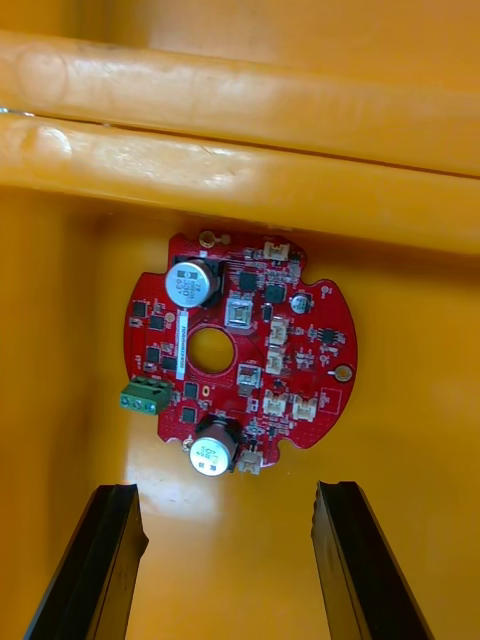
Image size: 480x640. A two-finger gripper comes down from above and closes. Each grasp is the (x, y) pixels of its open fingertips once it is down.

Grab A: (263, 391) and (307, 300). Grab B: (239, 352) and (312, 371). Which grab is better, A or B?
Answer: B

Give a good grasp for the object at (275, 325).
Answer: [[240, 337], [316, 350]]

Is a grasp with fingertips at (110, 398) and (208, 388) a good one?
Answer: No

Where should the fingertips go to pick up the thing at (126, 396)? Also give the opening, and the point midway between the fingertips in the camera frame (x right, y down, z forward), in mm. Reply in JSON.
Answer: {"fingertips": [[150, 354], [150, 427]], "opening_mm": 31, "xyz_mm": [-32, 33, 158]}

